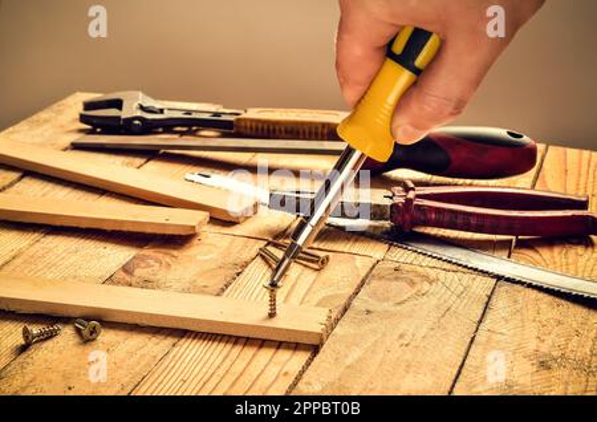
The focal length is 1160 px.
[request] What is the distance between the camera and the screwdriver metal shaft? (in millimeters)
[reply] 682 mm
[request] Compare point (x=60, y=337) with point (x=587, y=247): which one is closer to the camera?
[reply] point (x=60, y=337)
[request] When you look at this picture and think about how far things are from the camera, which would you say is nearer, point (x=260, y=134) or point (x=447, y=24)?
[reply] point (x=447, y=24)
